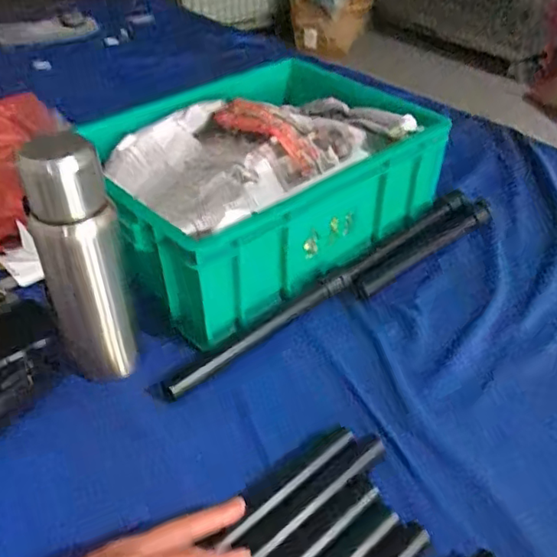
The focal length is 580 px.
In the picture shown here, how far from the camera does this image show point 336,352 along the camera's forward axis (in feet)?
1.925

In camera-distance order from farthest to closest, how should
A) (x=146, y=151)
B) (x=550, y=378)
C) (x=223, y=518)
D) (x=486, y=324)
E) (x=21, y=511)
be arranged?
(x=146, y=151) > (x=486, y=324) > (x=550, y=378) > (x=21, y=511) > (x=223, y=518)

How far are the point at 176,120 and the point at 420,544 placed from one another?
541 millimetres

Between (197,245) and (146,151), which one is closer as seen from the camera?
(197,245)

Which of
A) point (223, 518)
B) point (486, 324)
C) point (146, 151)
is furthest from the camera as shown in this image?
point (146, 151)

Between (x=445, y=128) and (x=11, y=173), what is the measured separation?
0.540m

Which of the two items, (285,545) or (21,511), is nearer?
(285,545)

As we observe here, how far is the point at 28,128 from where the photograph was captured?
762 mm

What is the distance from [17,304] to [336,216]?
0.373 m

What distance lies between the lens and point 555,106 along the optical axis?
7.853 ft

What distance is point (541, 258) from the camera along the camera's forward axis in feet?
2.316

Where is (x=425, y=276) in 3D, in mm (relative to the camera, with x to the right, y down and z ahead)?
(173, -2, 679)

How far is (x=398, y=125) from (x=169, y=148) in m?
0.278

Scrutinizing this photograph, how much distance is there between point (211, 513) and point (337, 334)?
235mm

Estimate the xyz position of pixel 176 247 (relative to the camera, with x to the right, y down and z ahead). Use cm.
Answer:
(-9.6, -2.9, 54.1)

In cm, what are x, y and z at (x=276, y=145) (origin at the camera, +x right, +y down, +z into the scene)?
(-0.2, -14.8, 64.1)

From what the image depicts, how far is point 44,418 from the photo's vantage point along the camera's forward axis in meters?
0.540

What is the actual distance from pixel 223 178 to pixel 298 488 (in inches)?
12.92

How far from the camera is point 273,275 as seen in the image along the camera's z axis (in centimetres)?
61.4

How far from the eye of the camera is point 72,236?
0.471m

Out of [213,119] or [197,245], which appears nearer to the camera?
[197,245]

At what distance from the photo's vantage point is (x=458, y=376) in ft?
1.895

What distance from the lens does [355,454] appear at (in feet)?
1.621
